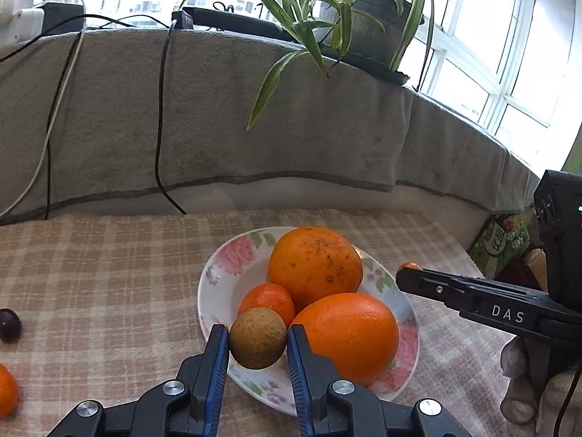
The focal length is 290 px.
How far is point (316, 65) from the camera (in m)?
0.26
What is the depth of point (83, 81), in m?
0.19
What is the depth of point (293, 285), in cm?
20.5
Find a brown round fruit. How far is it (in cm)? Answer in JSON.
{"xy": [257, 331], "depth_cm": 11.1}
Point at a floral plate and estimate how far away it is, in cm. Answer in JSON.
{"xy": [236, 267], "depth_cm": 23.4}
